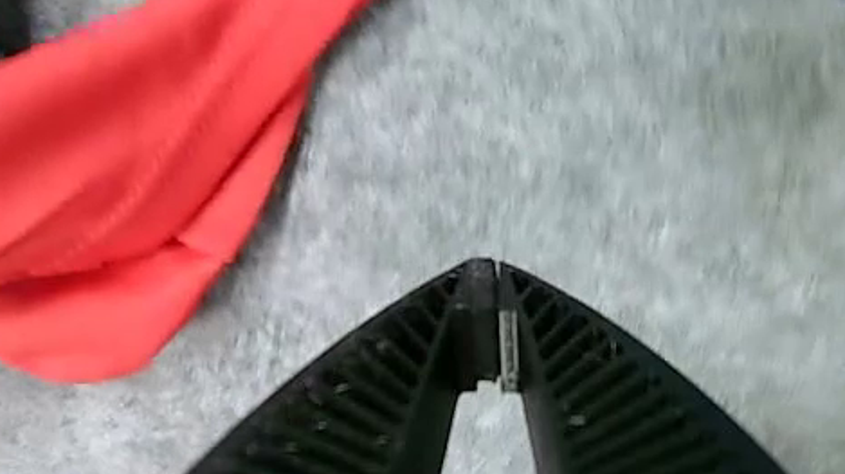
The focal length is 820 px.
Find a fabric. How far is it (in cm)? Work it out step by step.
Location: (143, 127)
Edge pixels: (23, 56), (267, 191)
Size in the image = √((267 − 23)² + (191 − 56)²) = 279 px
True size ≈ 5.8 cm
Depth = focal length × true size / size in the image = 820 × 5.8 / 279 = 17.0 cm
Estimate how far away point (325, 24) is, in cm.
18.3
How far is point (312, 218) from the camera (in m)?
0.209
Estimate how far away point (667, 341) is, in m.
0.212
